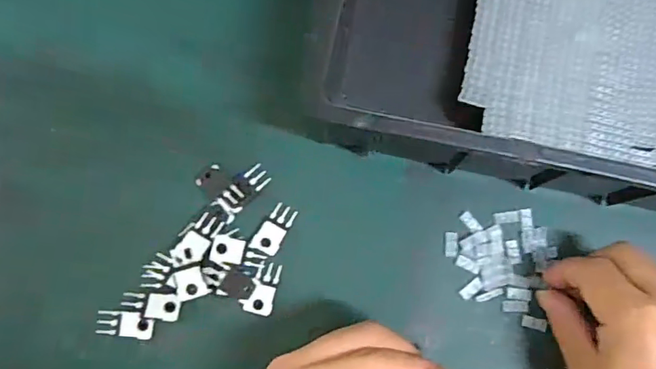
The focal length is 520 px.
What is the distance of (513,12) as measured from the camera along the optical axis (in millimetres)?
314

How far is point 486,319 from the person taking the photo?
1.027 ft

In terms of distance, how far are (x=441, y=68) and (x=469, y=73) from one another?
1.21 inches

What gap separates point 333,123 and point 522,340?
183mm

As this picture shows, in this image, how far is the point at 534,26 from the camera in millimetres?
312

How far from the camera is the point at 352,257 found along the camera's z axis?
326mm

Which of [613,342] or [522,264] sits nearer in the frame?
[613,342]

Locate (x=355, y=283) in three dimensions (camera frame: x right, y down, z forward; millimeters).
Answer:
(18, 62, 324)

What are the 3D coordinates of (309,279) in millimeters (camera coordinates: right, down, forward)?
(-11, 59, 322)

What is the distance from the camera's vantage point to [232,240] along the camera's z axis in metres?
0.318

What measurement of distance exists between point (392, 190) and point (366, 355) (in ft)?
0.377

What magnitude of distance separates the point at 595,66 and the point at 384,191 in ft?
0.502

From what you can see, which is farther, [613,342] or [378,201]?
[378,201]

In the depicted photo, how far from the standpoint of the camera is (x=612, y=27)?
0.310m

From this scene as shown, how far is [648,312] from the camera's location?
0.772ft

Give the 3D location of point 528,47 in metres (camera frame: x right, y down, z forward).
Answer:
(0.123, -0.084, 0.311)

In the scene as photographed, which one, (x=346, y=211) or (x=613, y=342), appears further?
(x=346, y=211)

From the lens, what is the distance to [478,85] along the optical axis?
308mm

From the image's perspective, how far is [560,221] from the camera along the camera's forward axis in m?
0.587

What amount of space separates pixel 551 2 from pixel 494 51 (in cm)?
5.0

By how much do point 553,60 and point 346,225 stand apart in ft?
0.539
